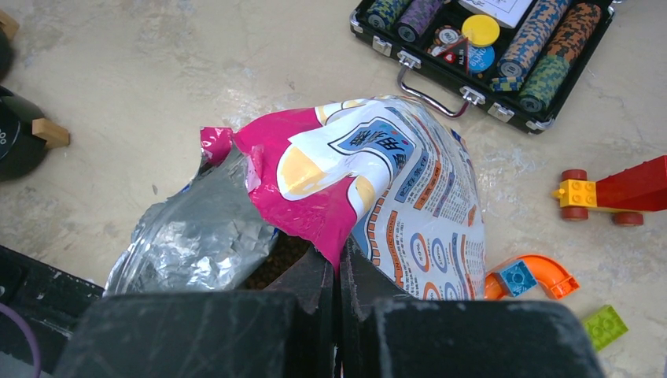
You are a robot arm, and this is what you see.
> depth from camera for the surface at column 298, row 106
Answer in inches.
18.9 in, roughly.
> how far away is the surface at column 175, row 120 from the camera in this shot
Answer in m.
0.484 m from the camera.
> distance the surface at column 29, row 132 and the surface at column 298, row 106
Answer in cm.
35.2 cm
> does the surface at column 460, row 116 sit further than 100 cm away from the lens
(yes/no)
no
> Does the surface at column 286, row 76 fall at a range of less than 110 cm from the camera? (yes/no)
yes
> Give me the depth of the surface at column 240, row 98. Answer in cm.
It's about 48.6 cm away.
